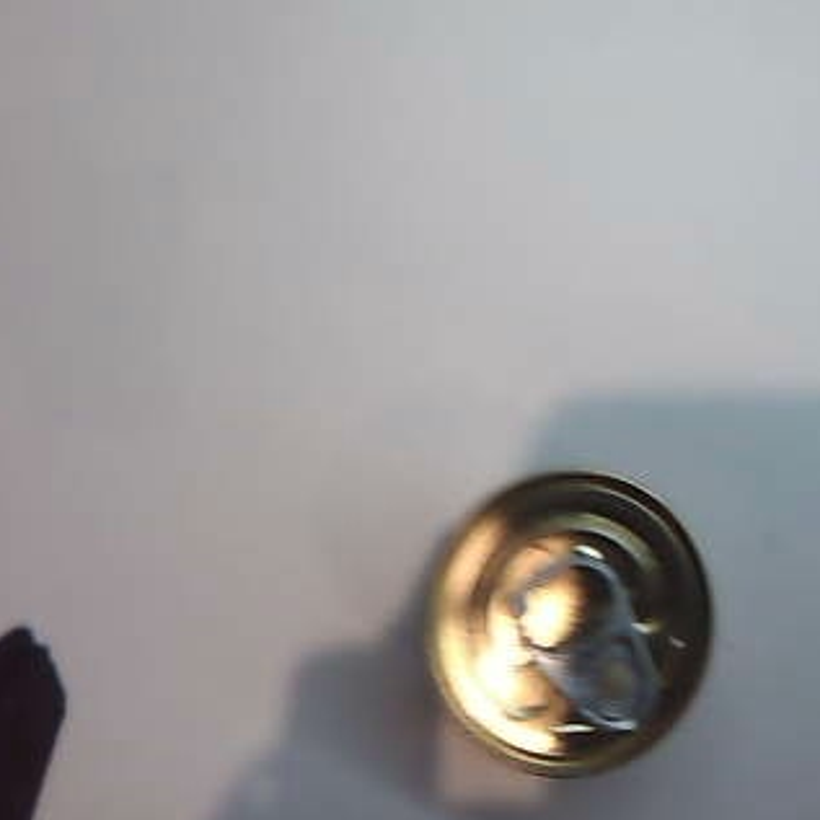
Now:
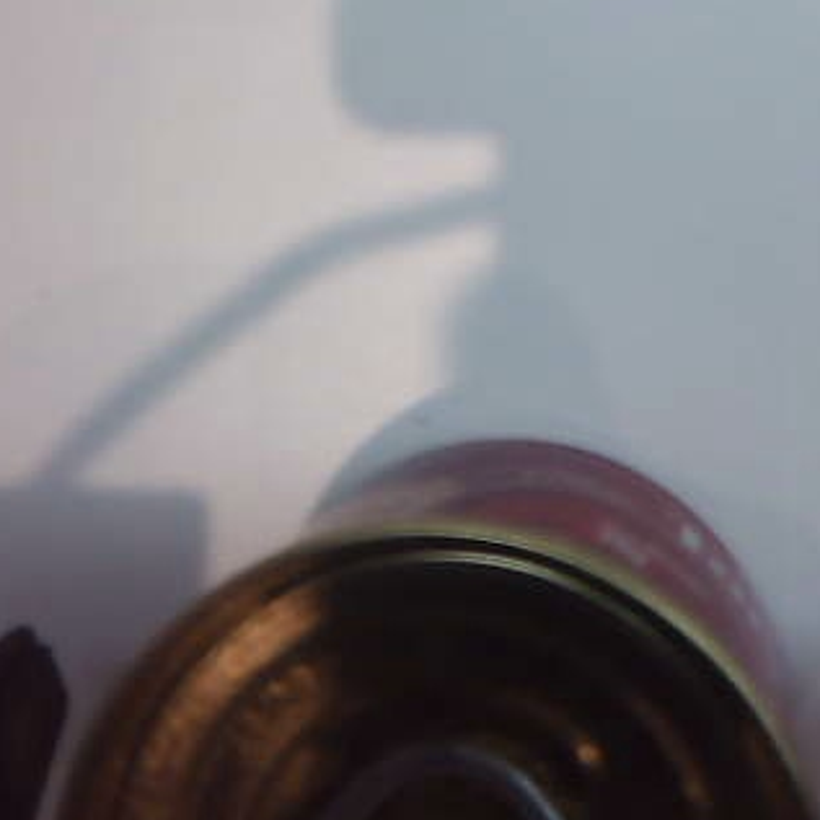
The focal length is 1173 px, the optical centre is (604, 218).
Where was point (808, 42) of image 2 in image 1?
[757, 347]
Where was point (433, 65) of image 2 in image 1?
[596, 322]
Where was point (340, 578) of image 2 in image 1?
[557, 484]
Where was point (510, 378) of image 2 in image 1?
[601, 465]
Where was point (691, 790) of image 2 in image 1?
[672, 586]
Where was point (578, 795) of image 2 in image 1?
[630, 581]
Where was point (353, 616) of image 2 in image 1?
[559, 499]
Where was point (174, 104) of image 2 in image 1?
[479, 313]
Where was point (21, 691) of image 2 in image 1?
on the gripper
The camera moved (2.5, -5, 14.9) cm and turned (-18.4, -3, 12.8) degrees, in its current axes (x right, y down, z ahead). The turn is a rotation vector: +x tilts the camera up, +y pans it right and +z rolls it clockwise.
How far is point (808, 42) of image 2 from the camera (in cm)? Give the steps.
In image 1: (757, 347)
Lens distortion: small
With the camera's turn undone = (757, 347) rotated by (18.4, 3, -12.8) degrees = (806, -77)
Disparity in y = -77 − 42 = -119 px
Pixels from centre = -77 − 218 = -295 px
Depth = (focal length × move down − pixels from centre × move ahead) / disparity = (1173 × (-5) − (-295) × 14.9) / (-119) = (-5865 − (-4395.5)) / (-119) = -1469.5 / (-119) = 12.3 cm
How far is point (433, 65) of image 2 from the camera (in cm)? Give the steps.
In image 1: (596, 322)
Lens distortion: small
With the camera's turn undone = (596, 322) rotated by (18.4, 3, -12.8) degrees = (639, -65)
Disparity in x = 639 − 433 = 206 px
Pixels from centre = 639 − 604 = 35 px
Depth = (focal length × move right − pixels from centre × move ahead) / disparity = (1173 × 2.5 − 35 × 14.9) / 206 = (2932.5 − 521.5) / 206 = 2411 / 206 = 11.7 cm
